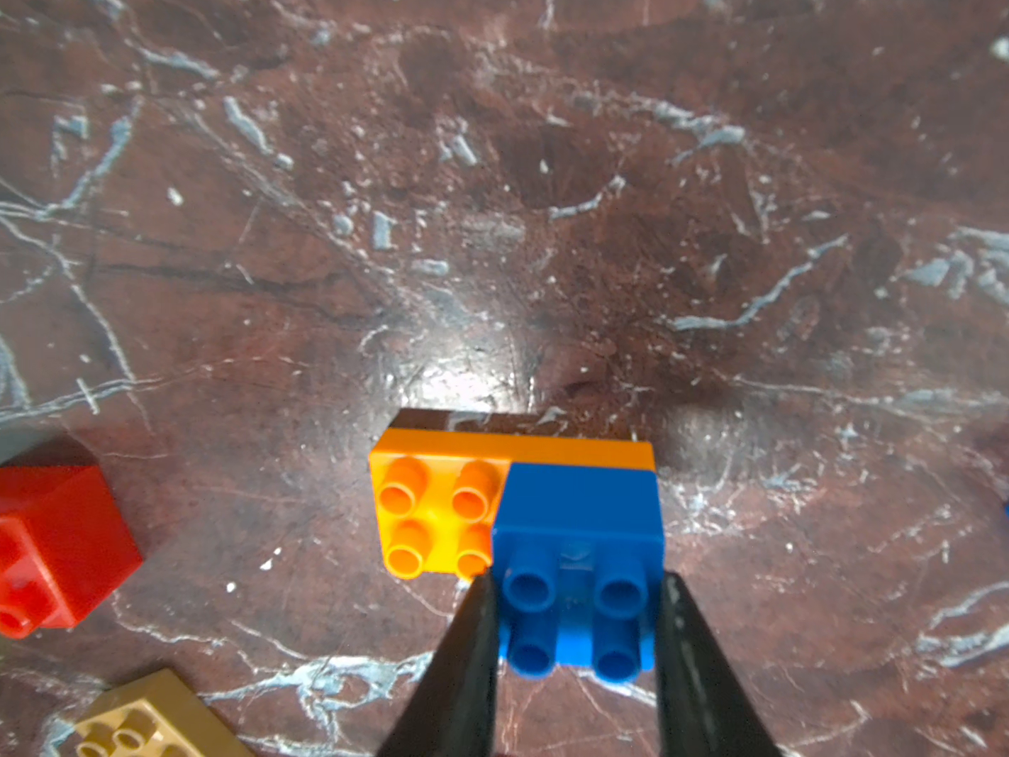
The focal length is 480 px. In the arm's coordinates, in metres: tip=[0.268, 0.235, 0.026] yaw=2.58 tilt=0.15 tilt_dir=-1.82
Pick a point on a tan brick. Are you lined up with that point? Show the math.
Tan brick: at (147, 720)
Spot straight below the gripper: (576, 596)
Offset right in the image ~ -0.130 m
Offset up in the image ~ -0.075 m
Image right, in the arm's axes = (cos(yaw), sin(yaw)) = (cos(2.58), sin(2.58)) = (-0.846, 0.533)
Image up, in the arm's axes = (-sin(yaw), cos(yaw)) = (-0.533, -0.846)
Move = offset right * image right + offset up * image up = -0.130 * (-0.846, 0.533) + (-0.075) * (-0.533, -0.846) = (0.150, -0.006) m
Target = tip + move = (0.268, 0.235) + (0.150, -0.006) = (0.418, 0.229) m
Length of the move = sqrt(0.150**2 + (-0.006)**2) = 0.150 m
Lined up (within 0.02 m)? 0.150 >= 0.02, so no
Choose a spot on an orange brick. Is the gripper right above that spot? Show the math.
Orange brick: at (431, 516)
Spot straight below the gripper: (576, 596)
Offset right in the image ~ -0.033 m
Offset up in the image ~ 0.005 m
Image right, in the arm's axes = (cos(yaw), sin(yaw)) = (cos(2.58), sin(2.58)) = (-0.846, 0.533)
Image up, in the arm's axes = (-sin(yaw), cos(yaw)) = (-0.533, -0.846)
Move = offset right * image right + offset up * image up = -0.033 * (-0.846, 0.533) + 0.005 * (-0.533, -0.846) = (0.025, -0.022) m
Target = tip + move = (0.268, 0.235) + (0.025, -0.022) = (0.293, 0.213) m
Length of the move = sqrt(0.025**2 + (-0.022)**2) = 0.033 m
Lined up (within 0.02 m)? 0.033 >= 0.02, so no
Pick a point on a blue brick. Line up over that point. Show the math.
Blue brick: at (578, 533)
Spot straight below the gripper: (576, 596)
Offset right in the image ~ 0.001 m
Offset up in the image ~ 0.019 m
Image right, in the arm's axes = (cos(yaw), sin(yaw)) = (cos(2.58), sin(2.58)) = (-0.846, 0.533)
Image up, in the arm's axes = (-sin(yaw), cos(yaw)) = (-0.533, -0.846)
Move = offset right * image right + offset up * image up = 0.001 * (-0.846, 0.533) + 0.019 * (-0.533, -0.846) = (-0.011, -0.016) m
Target = tip + move = (0.268, 0.235) + (-0.011, -0.016) = (0.257, 0.219) m
Length of the move = sqrt((-0.011)**2 + (-0.016)**2) = 0.019 m
Already lined up (within 0.02 m)? 0.019 < 0.02, so yes
